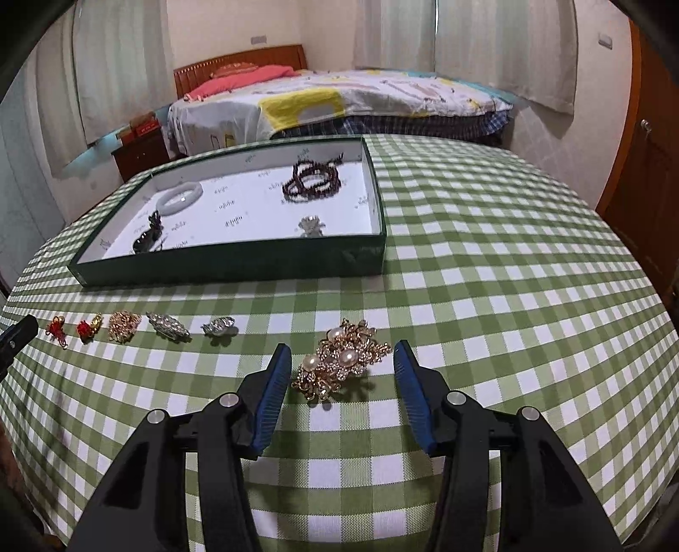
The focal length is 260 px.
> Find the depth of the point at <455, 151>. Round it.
About 38 centimeters
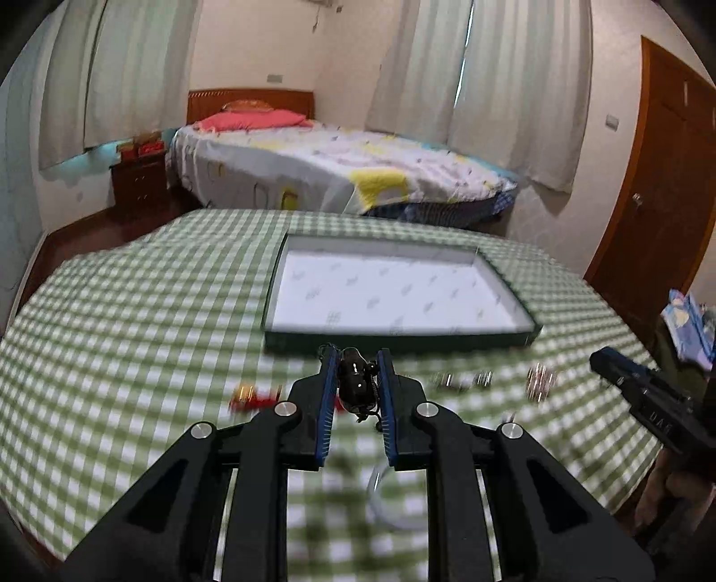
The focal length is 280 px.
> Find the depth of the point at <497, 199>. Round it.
About 141 centimeters
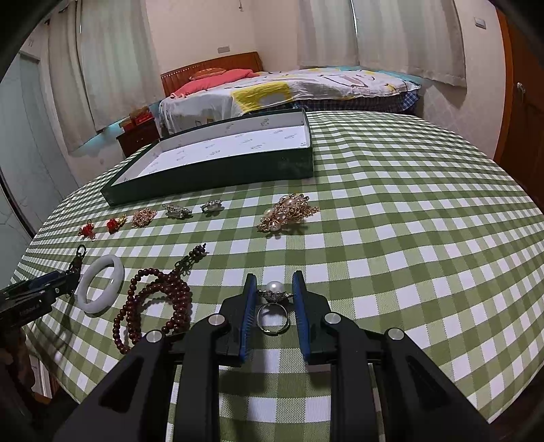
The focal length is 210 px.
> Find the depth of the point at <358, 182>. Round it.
About 20 centimeters
